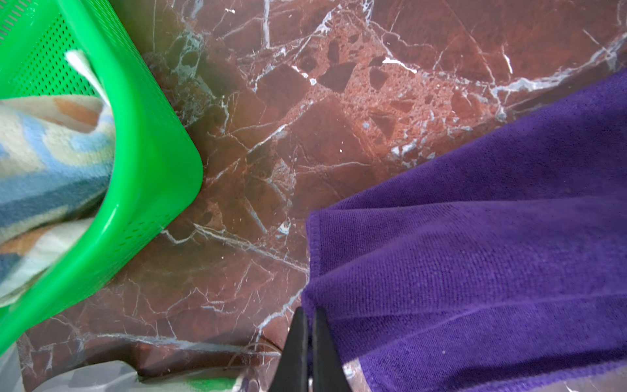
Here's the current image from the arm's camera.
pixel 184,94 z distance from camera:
22.2 cm.
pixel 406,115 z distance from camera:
17.0 cm.
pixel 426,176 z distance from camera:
15.8 cm.
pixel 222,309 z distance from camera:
20.1 cm.
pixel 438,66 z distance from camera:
16.6 cm.
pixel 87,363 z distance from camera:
23.7 cm.
